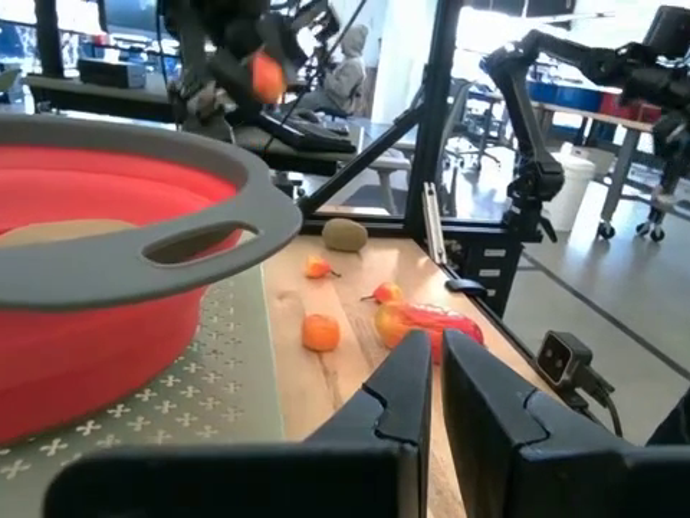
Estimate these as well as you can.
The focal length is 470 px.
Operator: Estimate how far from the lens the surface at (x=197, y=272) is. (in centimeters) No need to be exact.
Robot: 11
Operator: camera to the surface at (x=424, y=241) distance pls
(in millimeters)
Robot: 835
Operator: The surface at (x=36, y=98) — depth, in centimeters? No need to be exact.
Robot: 114
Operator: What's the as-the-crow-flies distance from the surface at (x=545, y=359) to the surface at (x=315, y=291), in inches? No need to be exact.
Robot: 12
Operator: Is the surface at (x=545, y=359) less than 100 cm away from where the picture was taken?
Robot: Yes
